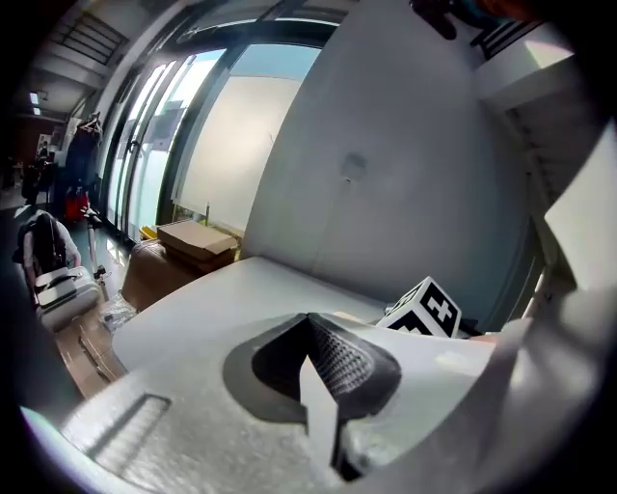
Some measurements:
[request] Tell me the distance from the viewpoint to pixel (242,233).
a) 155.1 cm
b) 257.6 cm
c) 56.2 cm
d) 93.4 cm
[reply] d
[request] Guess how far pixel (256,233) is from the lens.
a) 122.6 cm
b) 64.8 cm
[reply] b
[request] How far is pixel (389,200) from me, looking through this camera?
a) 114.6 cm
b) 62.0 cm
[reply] b
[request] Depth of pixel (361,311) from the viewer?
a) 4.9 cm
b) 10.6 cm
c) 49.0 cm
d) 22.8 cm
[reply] c
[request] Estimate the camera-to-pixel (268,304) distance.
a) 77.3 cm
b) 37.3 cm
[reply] b
